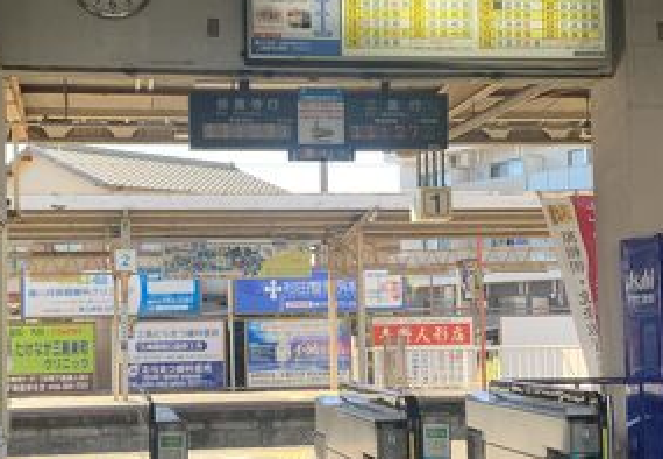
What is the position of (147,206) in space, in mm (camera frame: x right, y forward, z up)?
(-2591, 14444, 326)

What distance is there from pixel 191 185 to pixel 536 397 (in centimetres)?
1995

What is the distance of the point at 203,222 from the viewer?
14.9 meters

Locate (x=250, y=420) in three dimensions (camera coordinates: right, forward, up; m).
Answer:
(-1.18, 14.82, -2.76)

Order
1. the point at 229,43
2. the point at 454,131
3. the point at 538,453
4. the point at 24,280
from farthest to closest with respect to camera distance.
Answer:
the point at 24,280 > the point at 454,131 > the point at 229,43 > the point at 538,453

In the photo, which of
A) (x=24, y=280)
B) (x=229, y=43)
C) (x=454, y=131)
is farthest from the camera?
(x=24, y=280)

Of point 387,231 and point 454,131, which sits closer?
point 454,131

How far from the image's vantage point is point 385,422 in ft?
18.2

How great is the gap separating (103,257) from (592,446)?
11.4 m

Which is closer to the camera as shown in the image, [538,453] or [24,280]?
[538,453]

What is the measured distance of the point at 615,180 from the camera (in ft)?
25.0

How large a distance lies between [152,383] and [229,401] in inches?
55.2

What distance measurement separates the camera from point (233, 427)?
48.6ft

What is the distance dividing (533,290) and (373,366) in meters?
17.5

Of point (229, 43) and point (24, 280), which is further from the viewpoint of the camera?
point (24, 280)

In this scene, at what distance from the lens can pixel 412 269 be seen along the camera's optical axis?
18.0 meters

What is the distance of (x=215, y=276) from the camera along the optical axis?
17.0 m

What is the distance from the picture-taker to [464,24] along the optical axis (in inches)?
282

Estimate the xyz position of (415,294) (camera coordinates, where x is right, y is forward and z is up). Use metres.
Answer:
(1.50, 18.80, -1.19)

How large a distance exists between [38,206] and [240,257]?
4.09m

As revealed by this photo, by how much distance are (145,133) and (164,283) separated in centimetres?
642

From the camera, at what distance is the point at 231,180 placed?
90.9 feet

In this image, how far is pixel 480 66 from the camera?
721cm
